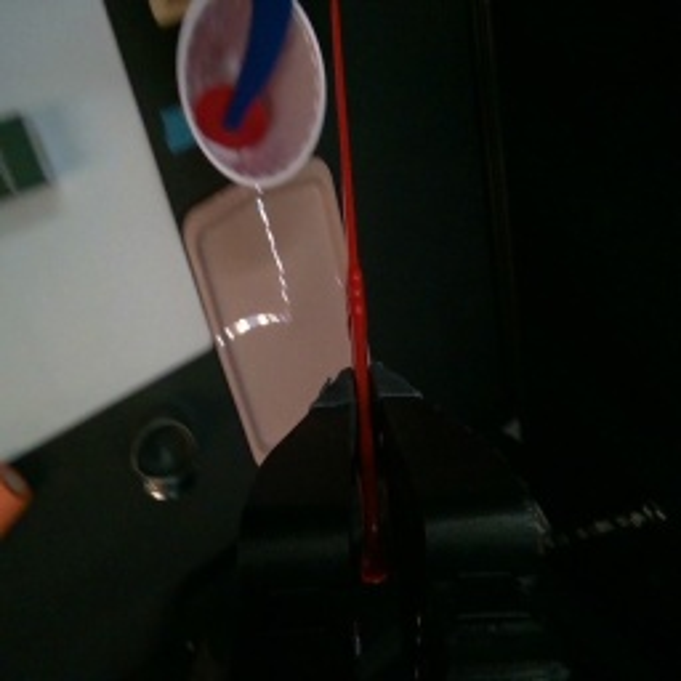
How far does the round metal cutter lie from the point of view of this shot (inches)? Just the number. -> 15.2
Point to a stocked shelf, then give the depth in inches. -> stocked shelf not found
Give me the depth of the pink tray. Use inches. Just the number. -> 16.7
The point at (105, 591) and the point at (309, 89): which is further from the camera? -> point at (105, 591)
